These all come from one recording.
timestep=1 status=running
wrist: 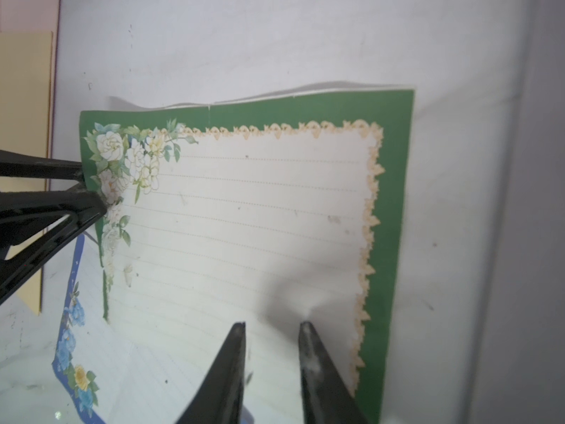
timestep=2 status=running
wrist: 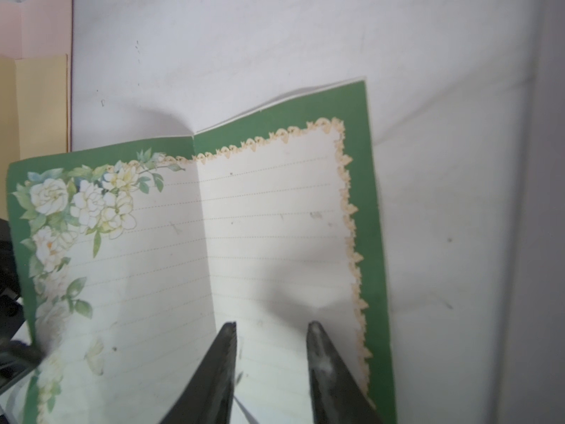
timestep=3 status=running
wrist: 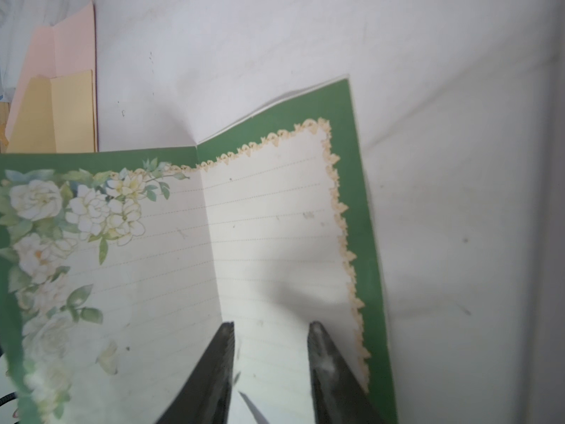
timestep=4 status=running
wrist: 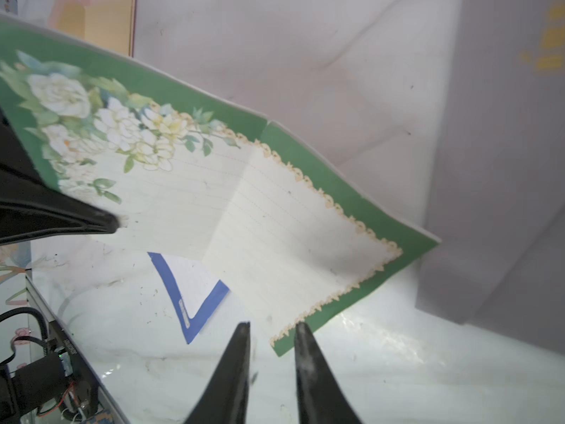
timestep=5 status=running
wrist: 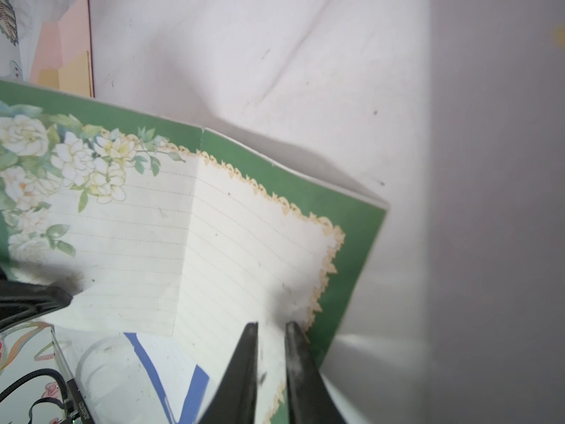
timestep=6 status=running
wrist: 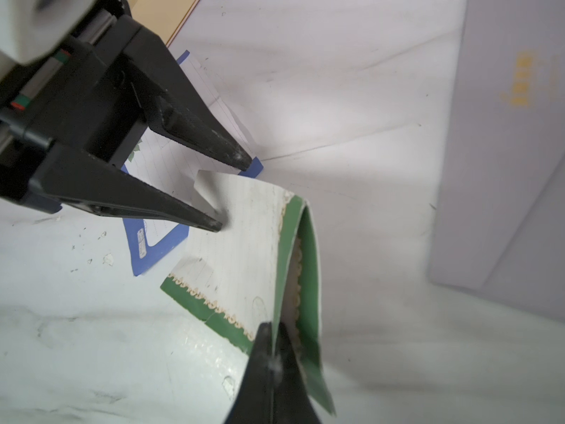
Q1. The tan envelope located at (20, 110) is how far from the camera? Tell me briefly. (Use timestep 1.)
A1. I'd say 18.6 cm.

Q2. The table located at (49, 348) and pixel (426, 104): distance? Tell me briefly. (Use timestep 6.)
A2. It's about 32.4 cm.

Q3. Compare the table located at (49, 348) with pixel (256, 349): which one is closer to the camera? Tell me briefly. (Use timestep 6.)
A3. Pixel (256, 349), by the look of it.

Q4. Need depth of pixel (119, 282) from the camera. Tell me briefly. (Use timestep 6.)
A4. Maybe 18.2 cm.

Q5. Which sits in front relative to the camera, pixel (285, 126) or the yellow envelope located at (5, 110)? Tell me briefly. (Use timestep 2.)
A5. pixel (285, 126)

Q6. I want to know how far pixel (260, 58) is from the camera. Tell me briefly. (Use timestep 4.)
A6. It's roughly 15.1 cm from the lens.

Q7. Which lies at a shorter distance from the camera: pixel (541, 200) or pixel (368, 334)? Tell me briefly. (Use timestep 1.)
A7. The nearer one is pixel (541, 200).

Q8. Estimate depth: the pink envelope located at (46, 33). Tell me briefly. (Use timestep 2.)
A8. The depth is 18.5 cm.

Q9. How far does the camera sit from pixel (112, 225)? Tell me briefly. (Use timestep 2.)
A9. 9.8 cm, roughly.

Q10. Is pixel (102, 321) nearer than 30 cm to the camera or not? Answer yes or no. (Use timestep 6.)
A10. Yes

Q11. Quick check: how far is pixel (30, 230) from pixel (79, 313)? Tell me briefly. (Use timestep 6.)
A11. Close to 12.8 cm.

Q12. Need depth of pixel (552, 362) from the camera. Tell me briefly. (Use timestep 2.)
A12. Estimated at 6.9 cm.

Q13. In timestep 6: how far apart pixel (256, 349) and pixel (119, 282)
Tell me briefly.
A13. 15.6 cm

